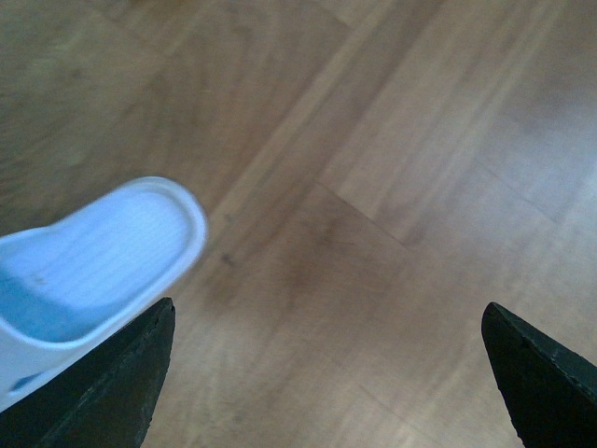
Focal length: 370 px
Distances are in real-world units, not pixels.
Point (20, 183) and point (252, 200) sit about 17.6 cm from each other.
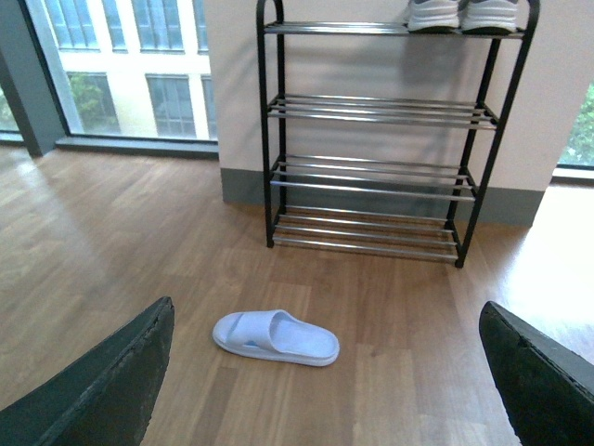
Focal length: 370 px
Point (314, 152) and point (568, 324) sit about 72.8 cm from each other.
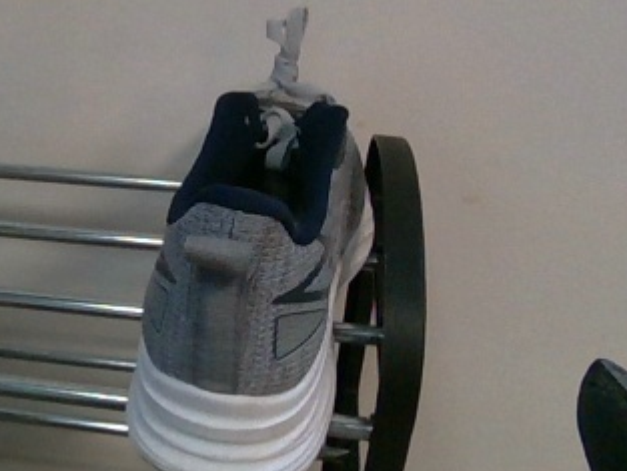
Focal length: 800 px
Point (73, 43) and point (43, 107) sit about 5.1 cm from each other.
